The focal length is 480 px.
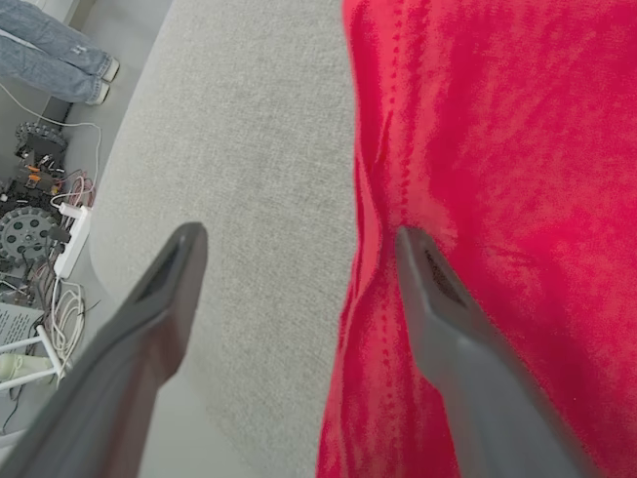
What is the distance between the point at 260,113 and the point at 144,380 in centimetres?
19.8

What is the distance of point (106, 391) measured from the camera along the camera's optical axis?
6.6cm

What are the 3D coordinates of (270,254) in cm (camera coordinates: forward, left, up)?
(23.0, 2.3, -0.7)

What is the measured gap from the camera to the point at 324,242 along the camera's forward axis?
0.671 ft

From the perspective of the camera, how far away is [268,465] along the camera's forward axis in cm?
20.6

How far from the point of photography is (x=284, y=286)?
0.721 ft

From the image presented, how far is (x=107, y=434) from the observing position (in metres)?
0.06

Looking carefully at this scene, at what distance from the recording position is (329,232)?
0.669 ft

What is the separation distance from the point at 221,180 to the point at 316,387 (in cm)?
12.7

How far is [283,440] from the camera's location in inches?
8.01

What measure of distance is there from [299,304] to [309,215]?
0.04 m

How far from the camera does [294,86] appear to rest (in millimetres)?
237

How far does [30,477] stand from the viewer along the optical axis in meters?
0.06

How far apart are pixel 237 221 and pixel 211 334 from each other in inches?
2.37

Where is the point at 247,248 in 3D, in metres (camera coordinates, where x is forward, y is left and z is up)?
(0.244, 0.036, -0.005)

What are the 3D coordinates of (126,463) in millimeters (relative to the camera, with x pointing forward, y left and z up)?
(66, 26, -31)
